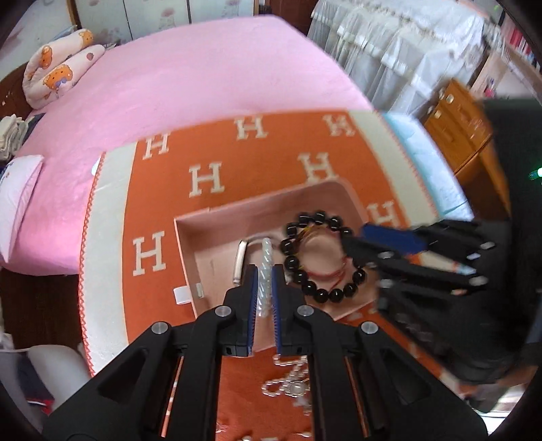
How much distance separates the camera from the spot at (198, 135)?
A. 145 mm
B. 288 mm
B
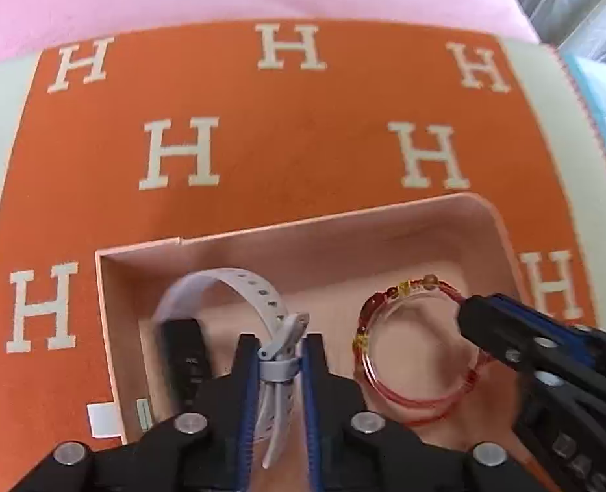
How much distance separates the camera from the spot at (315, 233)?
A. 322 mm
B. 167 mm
B
